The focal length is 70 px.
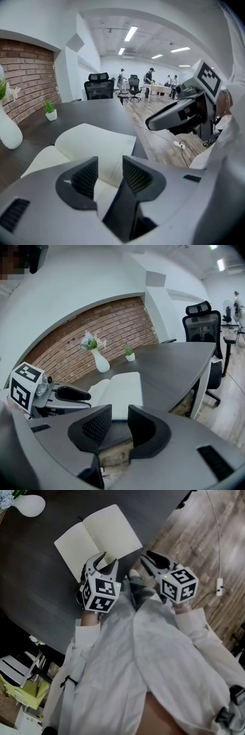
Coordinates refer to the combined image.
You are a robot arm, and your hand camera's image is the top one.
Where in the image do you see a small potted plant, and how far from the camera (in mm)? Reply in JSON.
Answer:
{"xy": [51, 113], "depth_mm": 272}

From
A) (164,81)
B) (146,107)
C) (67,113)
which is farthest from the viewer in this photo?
(164,81)

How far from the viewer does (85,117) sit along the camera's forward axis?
0.328 metres

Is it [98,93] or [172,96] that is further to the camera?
[172,96]

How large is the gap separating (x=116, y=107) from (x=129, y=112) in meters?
1.763

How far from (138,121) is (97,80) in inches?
51.36

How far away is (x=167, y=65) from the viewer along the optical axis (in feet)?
15.167

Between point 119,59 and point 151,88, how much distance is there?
3.408m

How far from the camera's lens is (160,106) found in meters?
2.939

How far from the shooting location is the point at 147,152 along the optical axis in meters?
1.063

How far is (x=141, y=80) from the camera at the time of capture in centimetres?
485.6

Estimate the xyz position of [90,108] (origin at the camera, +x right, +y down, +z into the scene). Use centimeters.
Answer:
(-21.0, -9.4, 43.7)

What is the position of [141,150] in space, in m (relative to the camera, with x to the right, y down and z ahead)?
(0.056, 0.079, 0.197)

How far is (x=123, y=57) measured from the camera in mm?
4134

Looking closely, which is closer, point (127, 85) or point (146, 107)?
point (146, 107)

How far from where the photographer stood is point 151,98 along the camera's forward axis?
3.996 meters

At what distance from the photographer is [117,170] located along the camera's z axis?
0.422ft

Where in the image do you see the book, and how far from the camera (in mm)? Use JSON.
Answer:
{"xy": [96, 142], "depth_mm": 190}

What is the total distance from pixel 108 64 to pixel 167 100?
4.477 metres
